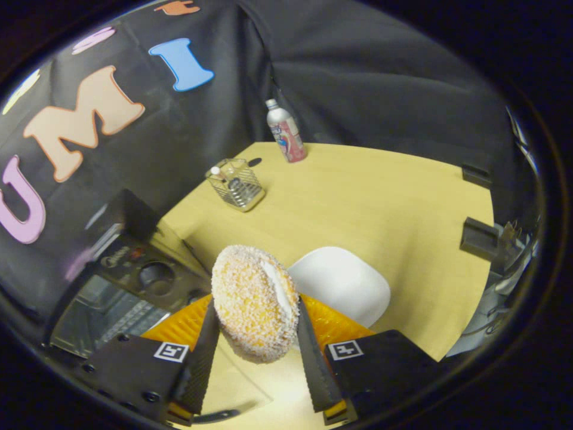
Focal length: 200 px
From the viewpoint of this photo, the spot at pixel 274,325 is 9.2 cm away.
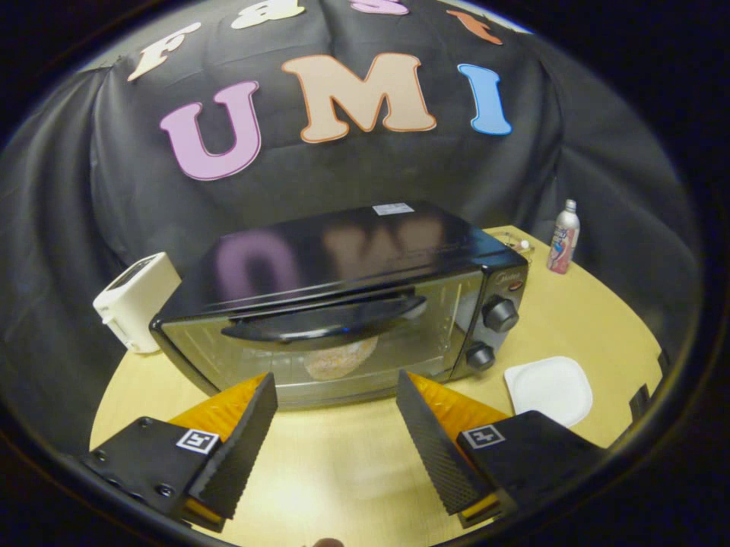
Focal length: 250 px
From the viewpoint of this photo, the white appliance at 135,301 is 32.3 cm away.
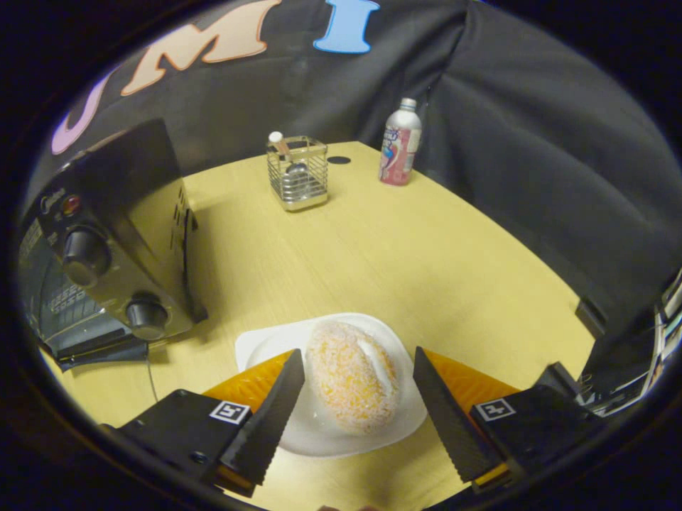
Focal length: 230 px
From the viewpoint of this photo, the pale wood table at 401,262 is 26.5 cm away.
